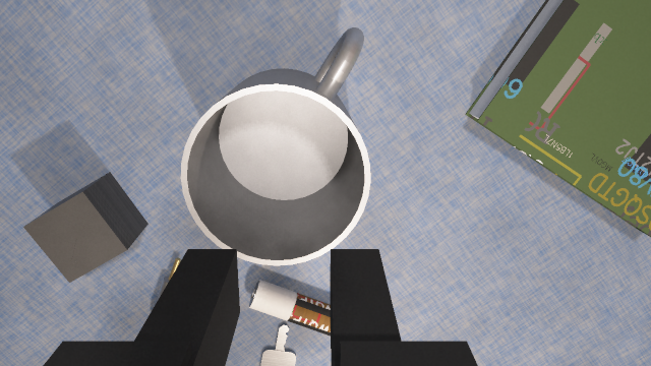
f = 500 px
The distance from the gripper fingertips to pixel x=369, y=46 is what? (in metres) Around 0.222 m, I'd say.
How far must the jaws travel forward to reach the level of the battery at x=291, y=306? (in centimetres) 18.7 cm along the approach axis.
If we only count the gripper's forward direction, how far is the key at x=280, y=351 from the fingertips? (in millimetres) About 202 mm along the axis.
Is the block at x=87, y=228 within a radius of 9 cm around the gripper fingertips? no
